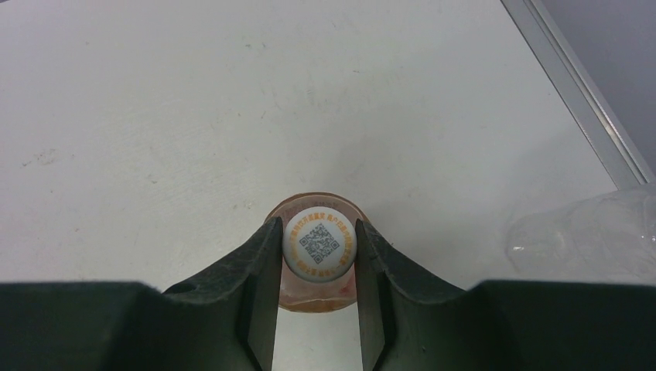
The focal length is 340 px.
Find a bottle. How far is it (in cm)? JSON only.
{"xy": [586, 241], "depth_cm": 21.3}
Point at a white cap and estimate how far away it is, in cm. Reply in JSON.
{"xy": [319, 243], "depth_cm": 12.8}
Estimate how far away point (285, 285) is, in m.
0.16
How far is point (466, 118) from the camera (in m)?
0.34
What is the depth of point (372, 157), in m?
0.33
